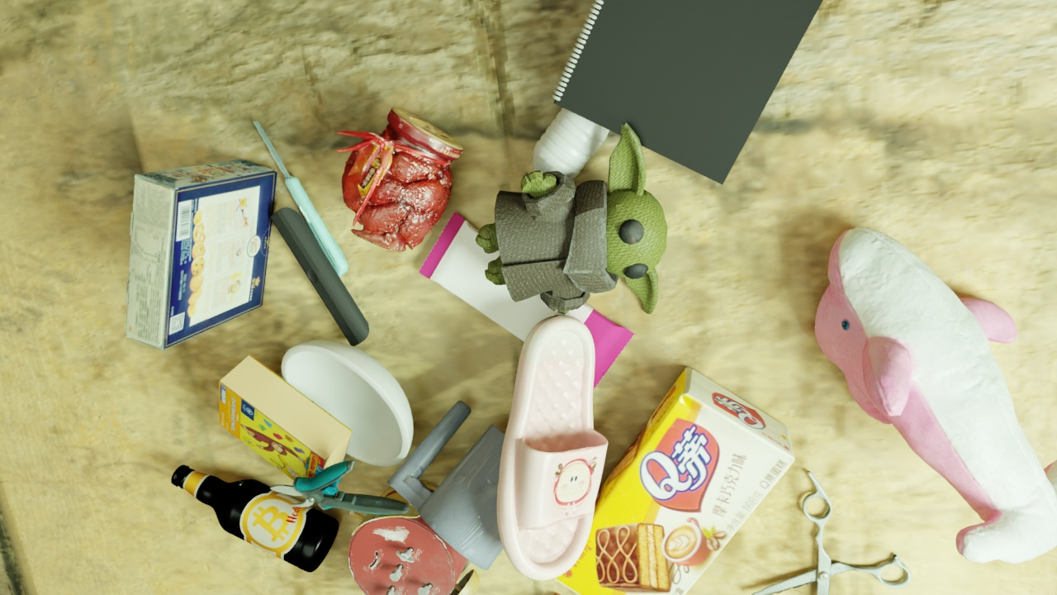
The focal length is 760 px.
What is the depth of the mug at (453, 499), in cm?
70.2
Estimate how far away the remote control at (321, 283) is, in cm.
72.9
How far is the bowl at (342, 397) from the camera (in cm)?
72.9
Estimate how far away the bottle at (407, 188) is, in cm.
65.1
